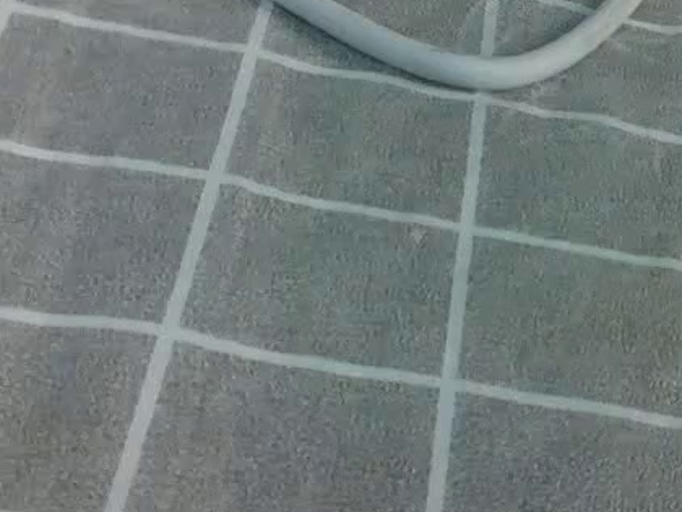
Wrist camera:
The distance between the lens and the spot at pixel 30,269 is 24.8 cm.
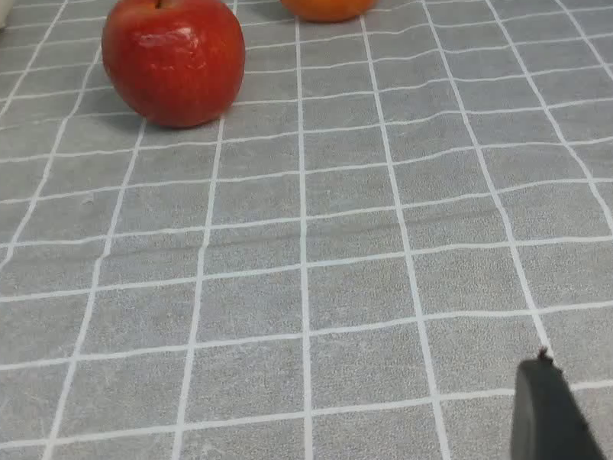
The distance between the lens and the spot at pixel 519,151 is 36.9 cm.
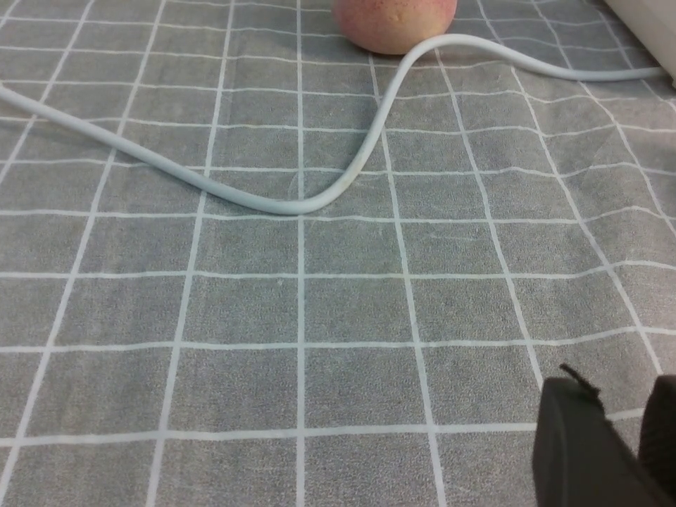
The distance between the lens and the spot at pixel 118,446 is 21.0 cm.
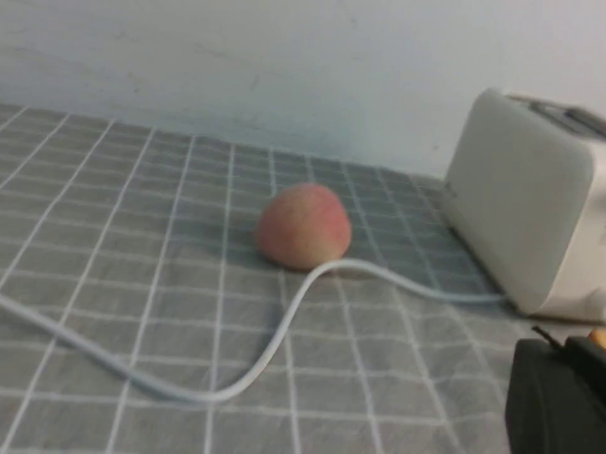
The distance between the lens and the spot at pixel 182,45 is 66.4 cm.
